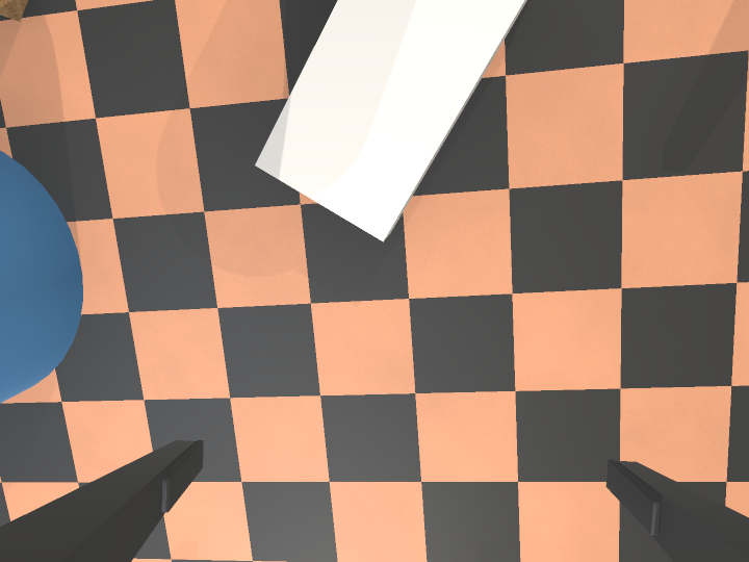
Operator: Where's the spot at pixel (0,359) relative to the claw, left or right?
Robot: left
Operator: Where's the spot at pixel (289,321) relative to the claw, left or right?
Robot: left
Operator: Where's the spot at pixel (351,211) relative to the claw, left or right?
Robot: left
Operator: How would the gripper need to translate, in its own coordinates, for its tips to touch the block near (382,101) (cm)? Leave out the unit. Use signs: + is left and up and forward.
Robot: [0.6, 10.1, 2.5]
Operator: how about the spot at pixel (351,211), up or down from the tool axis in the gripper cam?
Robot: up
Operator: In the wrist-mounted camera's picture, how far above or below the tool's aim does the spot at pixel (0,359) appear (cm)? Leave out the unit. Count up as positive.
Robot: 2.0
